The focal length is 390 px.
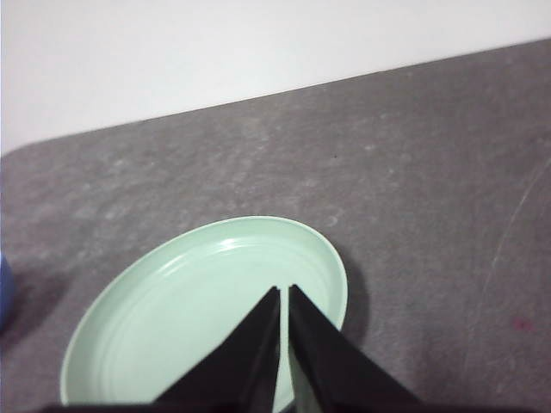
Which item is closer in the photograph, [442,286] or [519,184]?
[442,286]

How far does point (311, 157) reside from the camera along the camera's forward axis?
18.95 inches

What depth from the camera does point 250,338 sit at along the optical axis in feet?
0.29

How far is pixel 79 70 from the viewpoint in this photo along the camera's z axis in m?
0.78

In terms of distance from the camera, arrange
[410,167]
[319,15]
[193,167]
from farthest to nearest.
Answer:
[319,15]
[193,167]
[410,167]

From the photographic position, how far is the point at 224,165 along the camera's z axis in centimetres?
52.9

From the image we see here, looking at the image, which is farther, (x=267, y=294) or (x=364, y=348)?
(x=364, y=348)

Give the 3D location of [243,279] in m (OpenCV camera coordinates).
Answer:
(-0.033, 0.062, 0.324)

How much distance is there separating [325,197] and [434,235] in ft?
0.40

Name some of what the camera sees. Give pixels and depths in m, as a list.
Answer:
- plate [181, 318]: 0.304 m
- bowl [4, 288]: 0.346 m

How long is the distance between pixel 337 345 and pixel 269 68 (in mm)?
686

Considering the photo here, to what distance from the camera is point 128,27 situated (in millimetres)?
715

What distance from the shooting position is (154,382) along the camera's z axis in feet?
0.85

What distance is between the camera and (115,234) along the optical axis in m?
0.45

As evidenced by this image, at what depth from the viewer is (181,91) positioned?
0.77m

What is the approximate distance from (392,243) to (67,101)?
791 mm

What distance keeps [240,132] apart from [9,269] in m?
0.36

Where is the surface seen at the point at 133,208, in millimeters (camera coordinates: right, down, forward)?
(-188, 4, 493)
